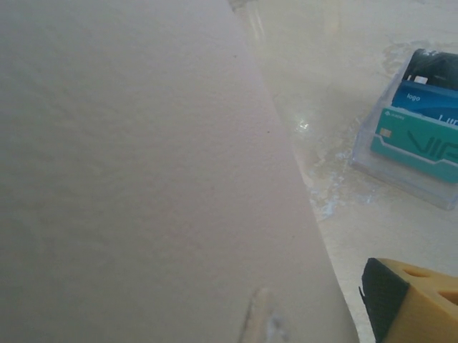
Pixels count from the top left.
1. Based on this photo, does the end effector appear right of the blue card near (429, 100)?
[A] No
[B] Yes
A
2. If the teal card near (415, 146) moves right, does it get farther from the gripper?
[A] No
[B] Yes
B
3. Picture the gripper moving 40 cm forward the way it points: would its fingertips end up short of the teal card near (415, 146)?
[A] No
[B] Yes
A
